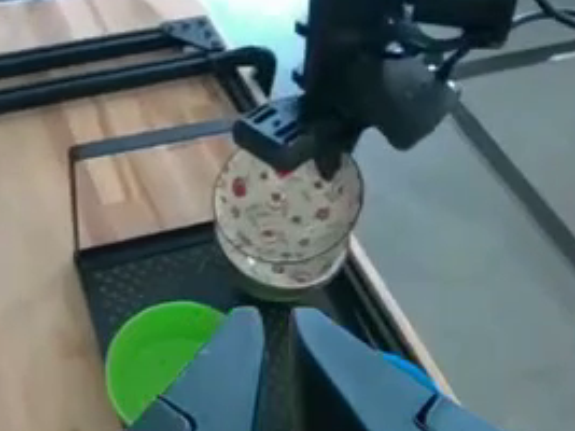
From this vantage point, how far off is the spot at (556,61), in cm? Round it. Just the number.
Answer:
249
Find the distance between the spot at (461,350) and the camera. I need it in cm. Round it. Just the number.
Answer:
166
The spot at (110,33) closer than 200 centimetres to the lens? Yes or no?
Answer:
yes
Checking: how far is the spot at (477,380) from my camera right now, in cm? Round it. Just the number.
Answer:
162
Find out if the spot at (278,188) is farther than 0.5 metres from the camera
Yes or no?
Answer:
yes
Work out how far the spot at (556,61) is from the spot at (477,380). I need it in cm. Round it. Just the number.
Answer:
134
